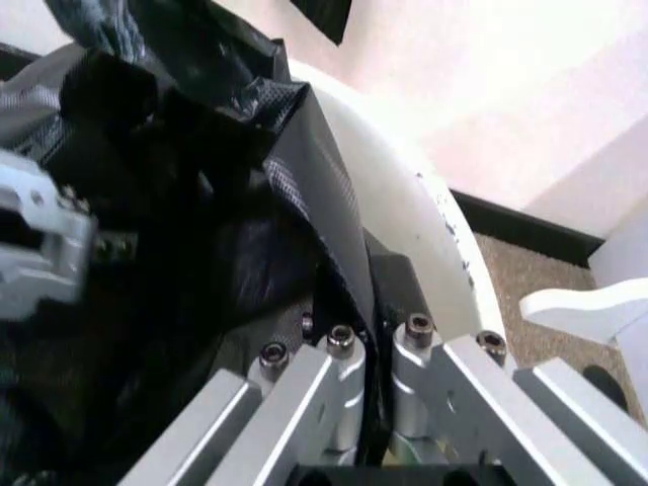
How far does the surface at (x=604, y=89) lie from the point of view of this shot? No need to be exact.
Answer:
Around 16in.
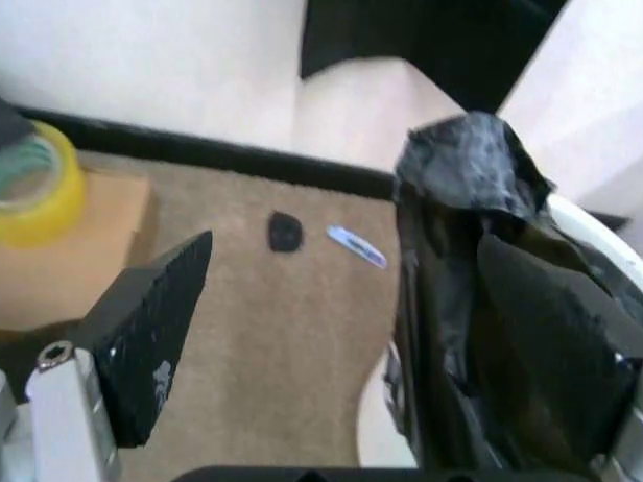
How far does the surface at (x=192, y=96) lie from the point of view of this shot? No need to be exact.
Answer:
Around 20in.
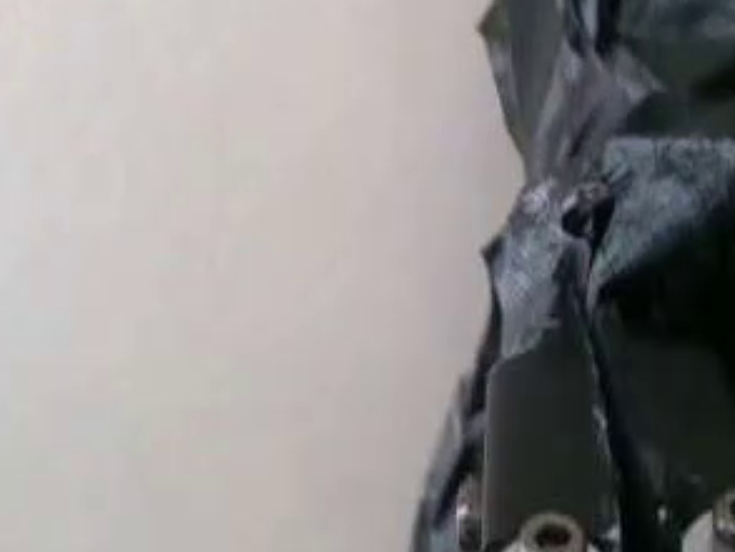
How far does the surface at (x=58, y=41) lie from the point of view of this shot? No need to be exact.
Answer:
Around 13in.
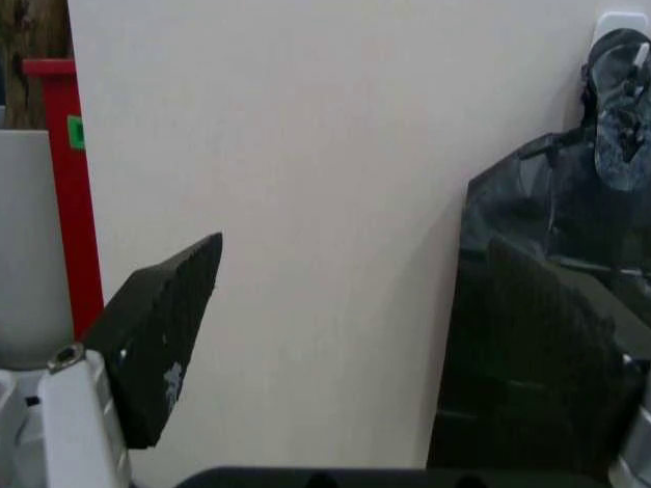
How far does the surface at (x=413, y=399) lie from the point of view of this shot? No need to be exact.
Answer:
Around 19in.
